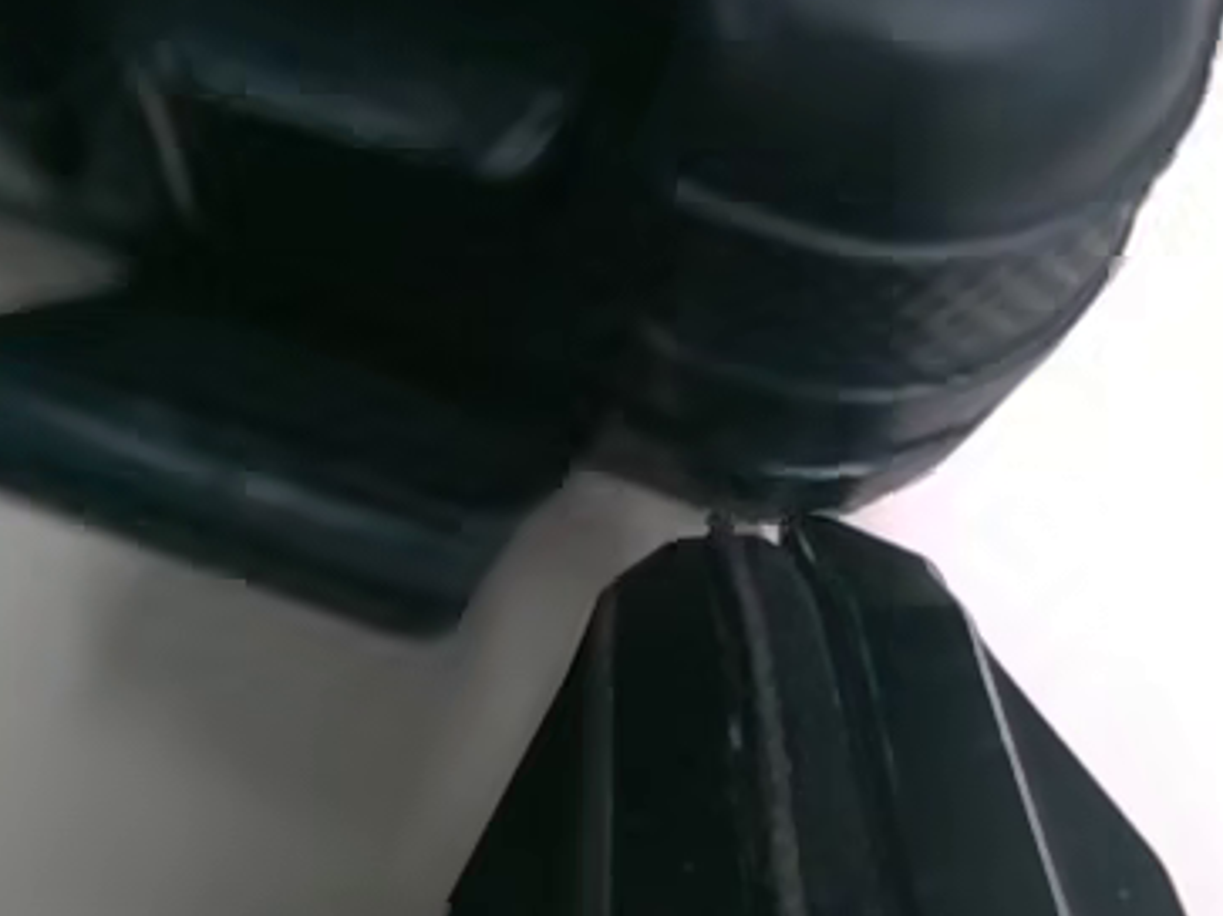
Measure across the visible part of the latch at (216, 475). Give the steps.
Real size ~ 1.3 cm
Edges: (186, 557), (272, 327)
Apparent size = sqrt((272 - 186)**2 + (557 - 327)**2) = 246 px
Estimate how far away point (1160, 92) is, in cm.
5.5
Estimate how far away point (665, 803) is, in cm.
6.1
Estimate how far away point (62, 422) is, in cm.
6.3
